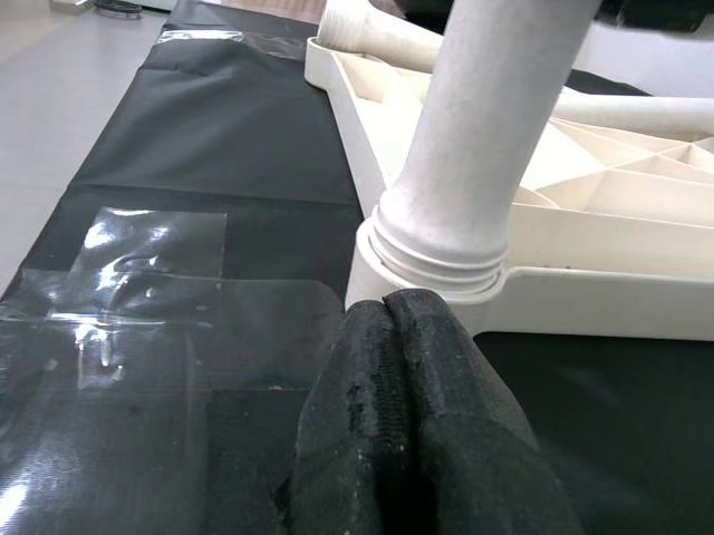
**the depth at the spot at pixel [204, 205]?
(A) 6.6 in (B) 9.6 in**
B

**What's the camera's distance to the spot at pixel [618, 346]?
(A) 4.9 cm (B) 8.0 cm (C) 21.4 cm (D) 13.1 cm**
C

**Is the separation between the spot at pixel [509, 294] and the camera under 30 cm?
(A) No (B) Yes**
B

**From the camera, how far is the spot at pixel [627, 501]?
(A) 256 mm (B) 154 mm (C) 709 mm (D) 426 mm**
B

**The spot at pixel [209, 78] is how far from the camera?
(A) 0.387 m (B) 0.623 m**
A

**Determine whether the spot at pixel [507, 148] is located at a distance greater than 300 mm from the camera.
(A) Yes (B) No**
B

